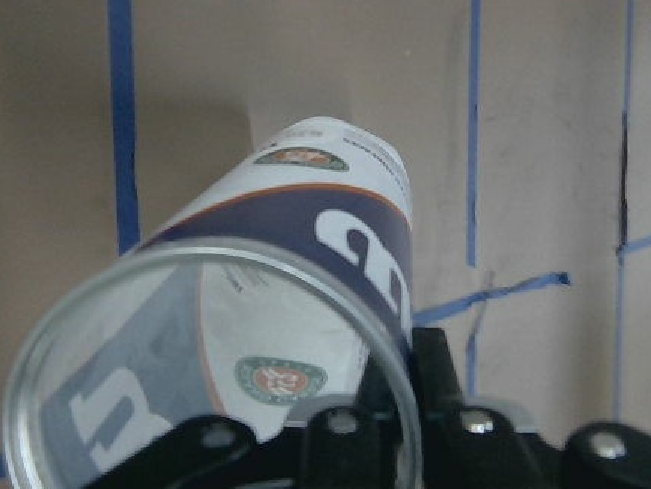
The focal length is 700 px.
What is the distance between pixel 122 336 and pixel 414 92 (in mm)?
264

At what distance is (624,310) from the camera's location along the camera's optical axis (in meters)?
0.66

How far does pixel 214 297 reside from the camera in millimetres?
215

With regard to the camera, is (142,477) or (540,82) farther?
(540,82)

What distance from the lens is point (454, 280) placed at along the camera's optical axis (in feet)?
1.51

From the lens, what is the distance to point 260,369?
20.0 centimetres

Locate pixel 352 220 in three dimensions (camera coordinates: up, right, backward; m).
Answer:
(0.006, 0.006, -0.168)

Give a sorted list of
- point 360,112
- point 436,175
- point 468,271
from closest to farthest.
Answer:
point 360,112
point 436,175
point 468,271

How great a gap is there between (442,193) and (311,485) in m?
0.35

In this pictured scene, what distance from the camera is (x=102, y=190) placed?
0.28 meters

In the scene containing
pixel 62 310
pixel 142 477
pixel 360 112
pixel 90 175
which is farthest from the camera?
pixel 360 112

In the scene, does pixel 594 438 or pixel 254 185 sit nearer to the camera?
pixel 594 438

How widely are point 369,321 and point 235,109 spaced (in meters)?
0.20

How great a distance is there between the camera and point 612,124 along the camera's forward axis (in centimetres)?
58.7

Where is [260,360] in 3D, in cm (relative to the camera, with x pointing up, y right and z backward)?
(-3.3, -1.8, -20.2)

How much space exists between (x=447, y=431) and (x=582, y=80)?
1.594 feet

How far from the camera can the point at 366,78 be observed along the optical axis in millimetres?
374

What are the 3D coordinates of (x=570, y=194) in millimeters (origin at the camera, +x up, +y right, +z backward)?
(39, 195, -552)

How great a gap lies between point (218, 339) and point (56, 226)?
10.3 centimetres

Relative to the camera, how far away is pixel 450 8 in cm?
41.3

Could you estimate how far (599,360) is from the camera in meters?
0.63

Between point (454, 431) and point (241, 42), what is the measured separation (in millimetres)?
240
